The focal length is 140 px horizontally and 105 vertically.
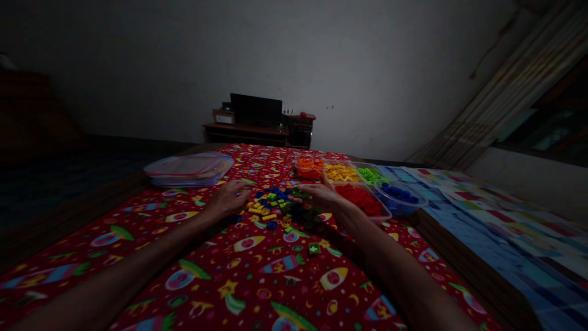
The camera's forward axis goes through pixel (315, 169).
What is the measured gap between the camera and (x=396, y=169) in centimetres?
155.4

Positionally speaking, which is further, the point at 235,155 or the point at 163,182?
the point at 235,155

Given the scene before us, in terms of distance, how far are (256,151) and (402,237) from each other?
2.418 ft

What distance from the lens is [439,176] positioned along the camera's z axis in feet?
5.164

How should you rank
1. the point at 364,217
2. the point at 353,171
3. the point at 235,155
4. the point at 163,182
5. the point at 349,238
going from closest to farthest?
1. the point at 364,217
2. the point at 349,238
3. the point at 163,182
4. the point at 353,171
5. the point at 235,155

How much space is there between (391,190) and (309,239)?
0.311m

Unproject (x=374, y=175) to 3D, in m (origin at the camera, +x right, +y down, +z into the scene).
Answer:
(0.233, 0.031, 0.572)

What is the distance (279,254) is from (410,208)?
37.9 cm

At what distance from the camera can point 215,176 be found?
1.432 feet

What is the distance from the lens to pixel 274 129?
5.811 ft

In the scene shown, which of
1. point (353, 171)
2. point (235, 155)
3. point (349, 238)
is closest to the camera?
point (349, 238)

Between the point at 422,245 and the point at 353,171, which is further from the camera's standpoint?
the point at 353,171

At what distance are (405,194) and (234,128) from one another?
1.761 metres

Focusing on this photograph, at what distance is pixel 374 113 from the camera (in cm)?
190.3

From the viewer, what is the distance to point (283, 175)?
548mm

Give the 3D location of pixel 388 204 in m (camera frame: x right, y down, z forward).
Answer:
(0.206, 0.131, 0.411)

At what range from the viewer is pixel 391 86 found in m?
1.689

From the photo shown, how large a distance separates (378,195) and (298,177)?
283 millimetres

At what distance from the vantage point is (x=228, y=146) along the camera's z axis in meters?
0.749

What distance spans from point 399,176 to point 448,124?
156.5 cm

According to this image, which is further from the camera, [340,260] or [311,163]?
[311,163]

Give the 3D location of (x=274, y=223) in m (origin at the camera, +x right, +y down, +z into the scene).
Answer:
(-0.095, 0.162, 0.327)

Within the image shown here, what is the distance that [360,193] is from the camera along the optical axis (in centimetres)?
42.4
